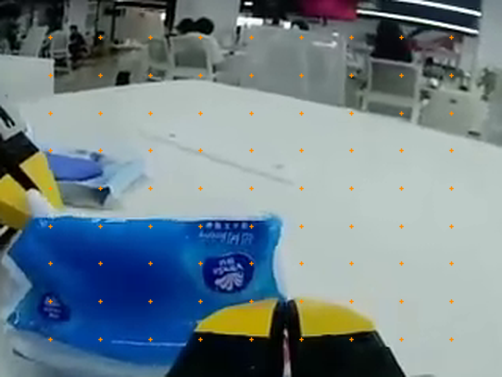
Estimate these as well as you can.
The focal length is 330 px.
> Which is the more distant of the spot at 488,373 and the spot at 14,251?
The spot at 488,373
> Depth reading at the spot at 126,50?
4.574 m
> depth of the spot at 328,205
0.374 m
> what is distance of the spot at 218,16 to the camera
4.665 m
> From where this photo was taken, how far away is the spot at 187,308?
0.138 m
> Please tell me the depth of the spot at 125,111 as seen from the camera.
0.692 m
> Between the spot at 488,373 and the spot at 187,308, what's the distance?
0.194 m
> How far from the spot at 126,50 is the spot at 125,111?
4.613 m
